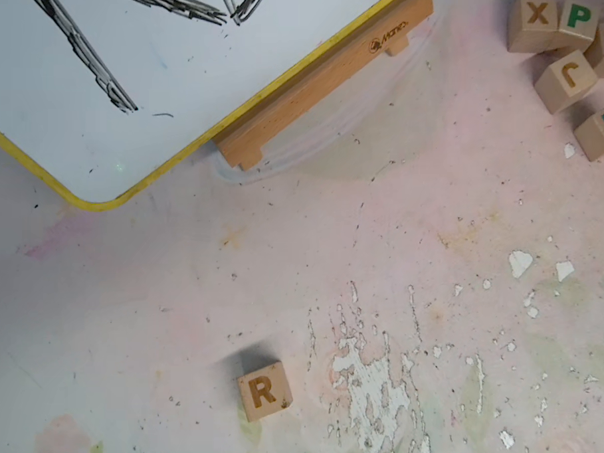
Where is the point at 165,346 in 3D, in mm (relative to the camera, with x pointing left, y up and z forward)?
(103, -87, 353)

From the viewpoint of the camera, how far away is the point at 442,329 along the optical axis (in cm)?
33.4

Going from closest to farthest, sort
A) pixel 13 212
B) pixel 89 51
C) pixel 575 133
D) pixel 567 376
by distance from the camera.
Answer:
pixel 89 51, pixel 567 376, pixel 575 133, pixel 13 212

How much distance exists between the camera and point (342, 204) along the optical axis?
1.183 feet

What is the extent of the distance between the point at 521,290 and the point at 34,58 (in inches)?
13.64

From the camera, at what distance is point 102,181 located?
30.9cm

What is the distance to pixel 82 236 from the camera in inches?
14.83

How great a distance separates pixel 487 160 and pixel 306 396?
0.227m

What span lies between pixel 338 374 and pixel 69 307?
214mm

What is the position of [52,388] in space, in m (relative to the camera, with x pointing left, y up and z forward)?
(0.186, -0.115, 0.356)

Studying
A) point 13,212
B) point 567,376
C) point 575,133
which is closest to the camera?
point 567,376

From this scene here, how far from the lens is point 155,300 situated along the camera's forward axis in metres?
0.361

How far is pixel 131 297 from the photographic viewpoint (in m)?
0.363

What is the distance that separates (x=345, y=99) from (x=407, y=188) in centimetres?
8.8

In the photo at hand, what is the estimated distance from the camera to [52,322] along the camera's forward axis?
0.366m

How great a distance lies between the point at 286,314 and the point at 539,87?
0.896 feet

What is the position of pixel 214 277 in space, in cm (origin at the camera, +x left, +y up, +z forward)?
(6.7, -3.9, 36.0)

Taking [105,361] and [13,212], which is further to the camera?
[13,212]

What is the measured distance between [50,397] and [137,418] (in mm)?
68

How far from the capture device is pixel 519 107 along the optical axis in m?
0.362

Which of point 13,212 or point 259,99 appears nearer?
point 259,99

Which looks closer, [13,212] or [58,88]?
[58,88]

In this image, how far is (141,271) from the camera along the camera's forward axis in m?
0.367
